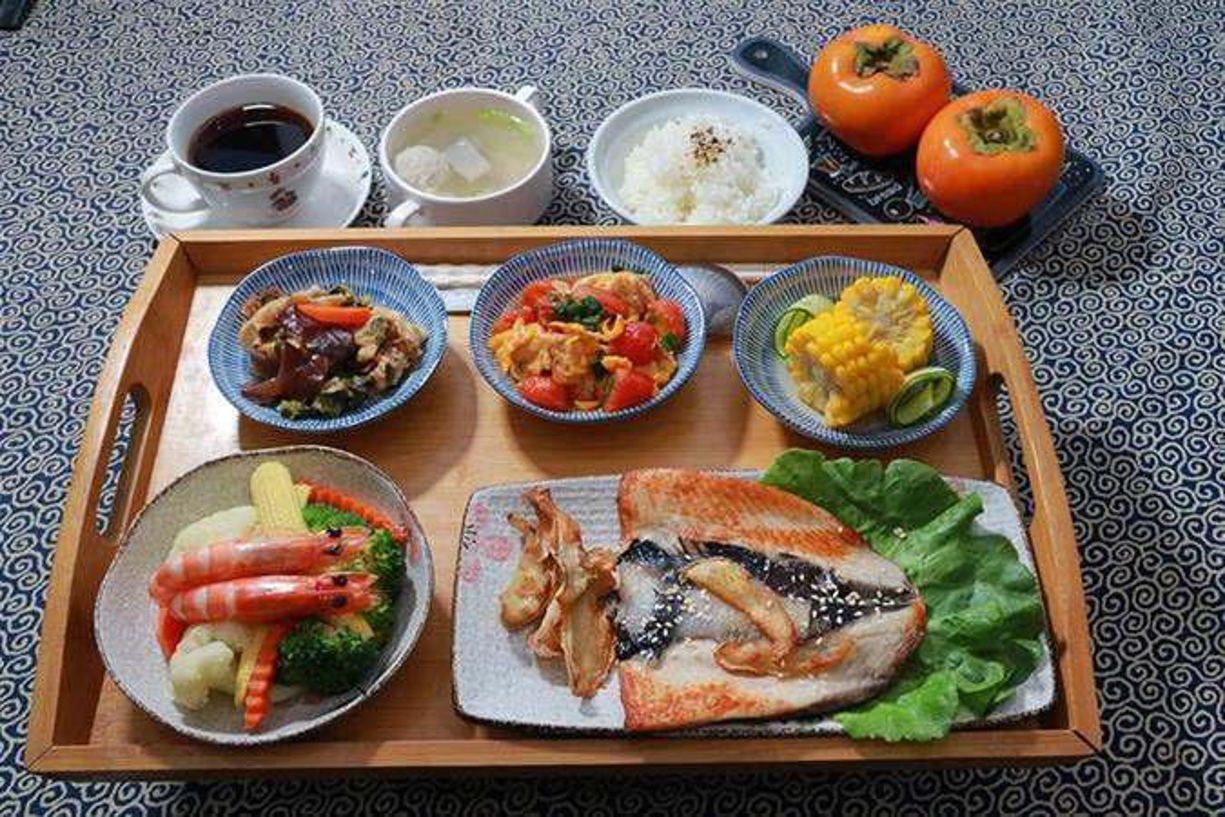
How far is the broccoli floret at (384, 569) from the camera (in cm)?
45.5
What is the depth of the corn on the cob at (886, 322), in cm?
53.5
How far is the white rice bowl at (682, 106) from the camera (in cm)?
69.3
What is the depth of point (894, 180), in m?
0.690
